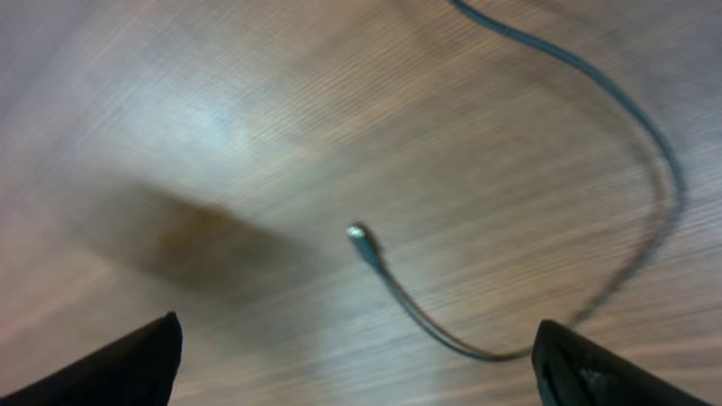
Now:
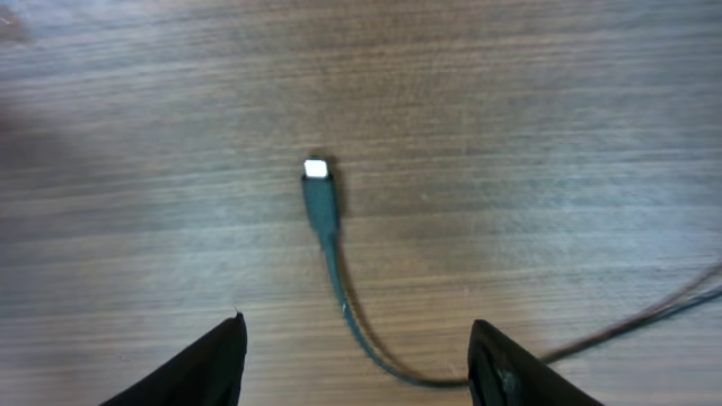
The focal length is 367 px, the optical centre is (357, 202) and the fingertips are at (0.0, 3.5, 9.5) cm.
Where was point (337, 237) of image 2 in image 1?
[381, 264]
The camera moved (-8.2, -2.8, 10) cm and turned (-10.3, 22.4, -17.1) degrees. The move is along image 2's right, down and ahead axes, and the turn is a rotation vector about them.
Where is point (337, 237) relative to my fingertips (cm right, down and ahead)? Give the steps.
In image 1: (381, 264)
Lens distortion: small
Without the rotation = (381, 264) rotated by (10.3, -22.4, 17.1) degrees = (225, 181)
Parallax in x = 225 - 337 = -112 px
Pixels from centre = 225 - 357 = -132 px
Depth = (focal length × move right - pixels from centre × move ahead) / parallax = (367 × (-8.2) - (-132) × 10) / (-112) = (-3009.4 - (-1320)) / (-112) = -1689.4 / (-112) = 15.1 cm
Right of the camera = (x - centre x) × depth / focal length = (337 - 357) × 15.1 / 367 = -0.8 cm
Down from the camera = (y - centre y) × depth / focal length = (237 - 202) × 15.1 / 367 = 1.4 cm
From the fingertips = (right, down, depth) - fingertips = (-0.8, 1.4, 15.1) - (0.0, 3.5, 9.5) = (-0.8, -2.1, 5.6) cm
Between the fingers? no
